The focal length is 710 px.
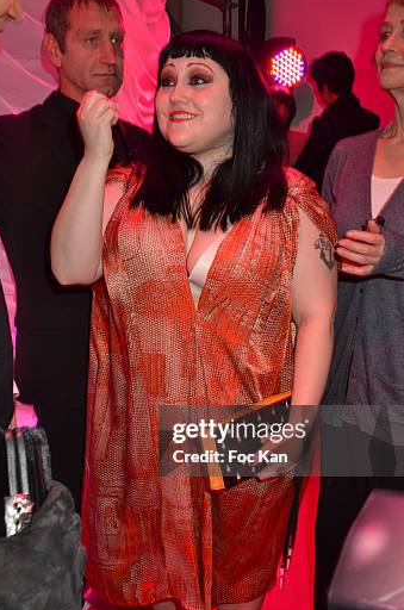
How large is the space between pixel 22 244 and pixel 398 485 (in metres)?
1.22

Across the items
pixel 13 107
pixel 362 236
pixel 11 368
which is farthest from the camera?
pixel 13 107

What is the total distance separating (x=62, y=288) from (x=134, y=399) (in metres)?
0.52

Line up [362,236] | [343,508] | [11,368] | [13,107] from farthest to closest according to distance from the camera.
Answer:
[13,107] → [343,508] → [362,236] → [11,368]

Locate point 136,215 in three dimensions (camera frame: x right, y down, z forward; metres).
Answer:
(-0.15, -0.21, 1.68)

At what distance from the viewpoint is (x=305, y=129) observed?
6.10 m

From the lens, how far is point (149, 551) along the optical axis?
175 cm

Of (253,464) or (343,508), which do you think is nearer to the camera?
(253,464)

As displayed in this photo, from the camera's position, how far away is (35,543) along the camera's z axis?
983 mm

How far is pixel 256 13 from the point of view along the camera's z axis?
5484mm

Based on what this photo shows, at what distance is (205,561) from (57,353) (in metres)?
0.74

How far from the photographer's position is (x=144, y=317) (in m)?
1.66

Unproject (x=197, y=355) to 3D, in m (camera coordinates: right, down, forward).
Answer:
(-0.01, 0.12, 1.64)

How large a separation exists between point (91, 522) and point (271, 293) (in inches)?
29.3

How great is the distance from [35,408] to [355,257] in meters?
1.10

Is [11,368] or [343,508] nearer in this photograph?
[11,368]

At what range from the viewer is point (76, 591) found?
104cm

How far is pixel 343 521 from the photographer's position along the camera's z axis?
1925 millimetres

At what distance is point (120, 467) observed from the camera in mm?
1754

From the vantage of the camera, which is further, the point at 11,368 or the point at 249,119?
the point at 249,119

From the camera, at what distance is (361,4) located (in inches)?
218

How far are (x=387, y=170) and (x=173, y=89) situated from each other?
61 cm

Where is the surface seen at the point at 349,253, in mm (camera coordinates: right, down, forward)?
(325, -114, 1567)
